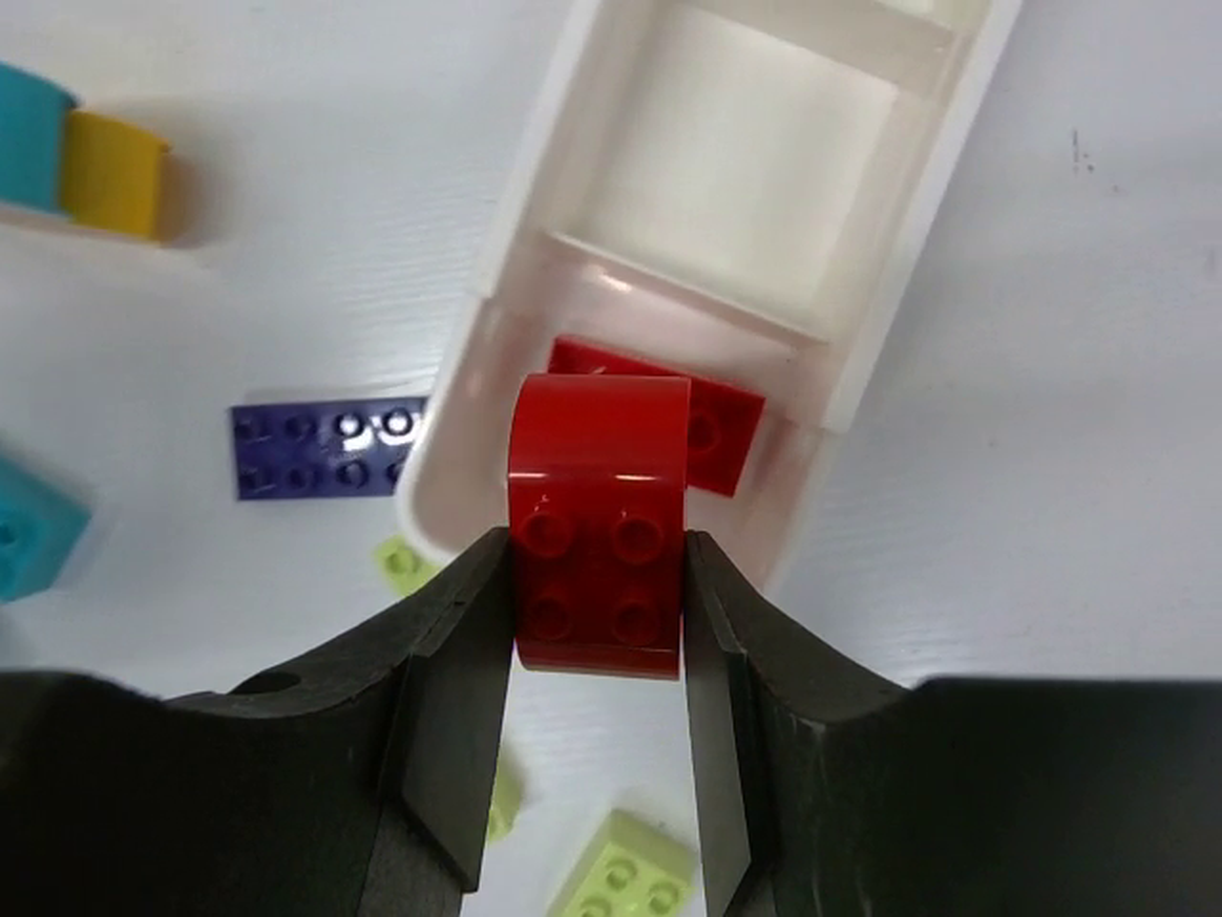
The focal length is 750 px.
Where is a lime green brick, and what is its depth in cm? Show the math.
Pixel: (510, 797)
Edge pixels: (500, 837), (511, 767)
Apparent span = √((511 - 500)² + (837 - 767)²) = 71 px
Real span ≈ 2.3 cm
Distance from the camera = focal length · real span / apparent span = 750 · 2.3 / 71 = 24.3 cm
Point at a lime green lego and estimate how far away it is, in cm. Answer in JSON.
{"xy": [634, 874], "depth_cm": 23.9}
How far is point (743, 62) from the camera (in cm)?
23.1
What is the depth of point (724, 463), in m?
0.222
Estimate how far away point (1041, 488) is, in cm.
24.4
